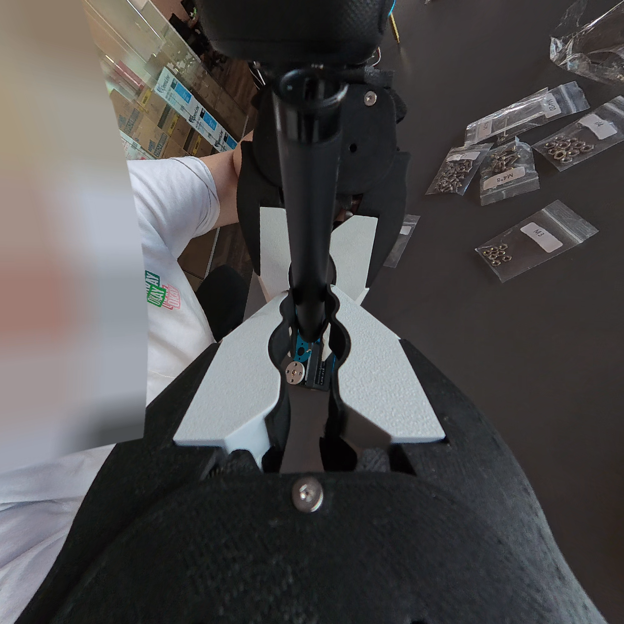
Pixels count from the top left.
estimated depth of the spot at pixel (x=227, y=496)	0.05 meters
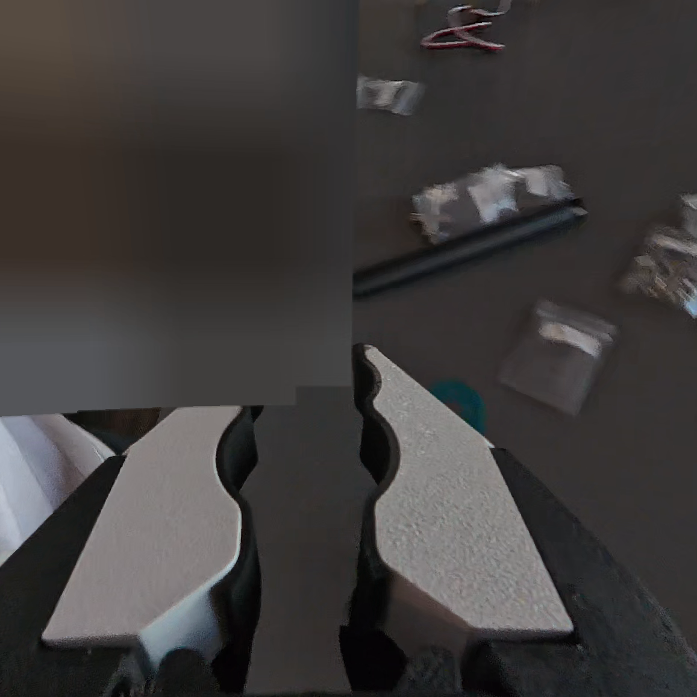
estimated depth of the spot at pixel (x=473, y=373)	0.28 meters
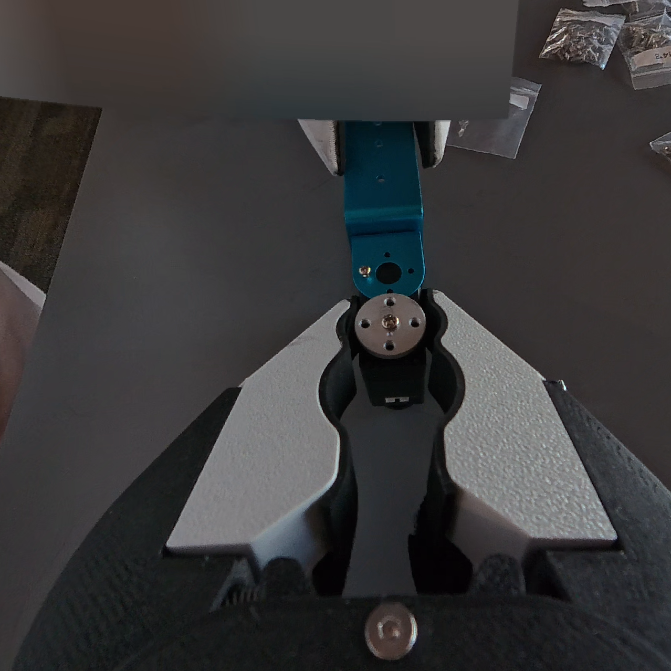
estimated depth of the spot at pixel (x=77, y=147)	2.01 meters
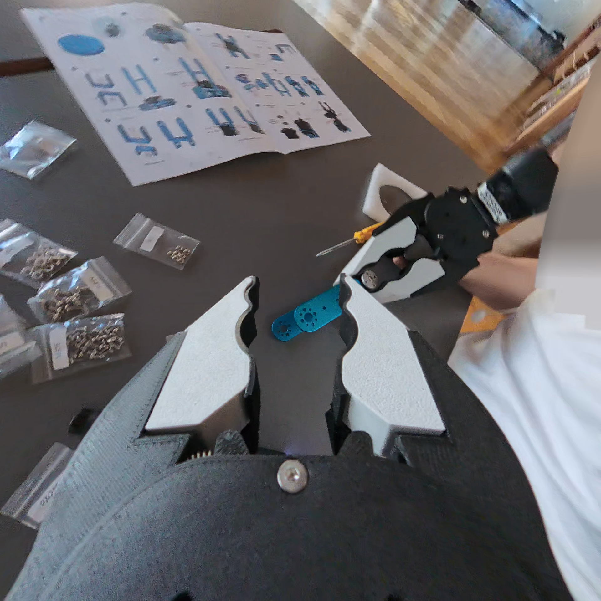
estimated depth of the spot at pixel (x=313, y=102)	0.45 meters
